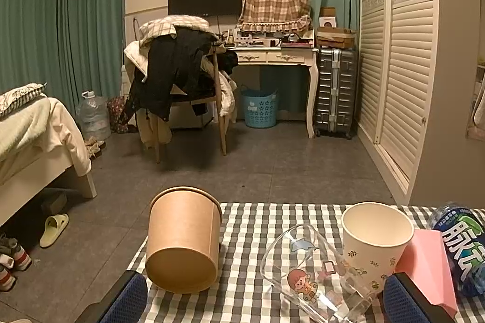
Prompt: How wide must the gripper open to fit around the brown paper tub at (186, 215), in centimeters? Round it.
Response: 7cm

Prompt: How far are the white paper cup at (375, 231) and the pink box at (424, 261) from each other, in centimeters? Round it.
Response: 6cm

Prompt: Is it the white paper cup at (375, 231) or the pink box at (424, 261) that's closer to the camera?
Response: The pink box

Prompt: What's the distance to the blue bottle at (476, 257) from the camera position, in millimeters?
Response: 227mm

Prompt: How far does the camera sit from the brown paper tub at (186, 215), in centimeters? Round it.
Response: 28cm

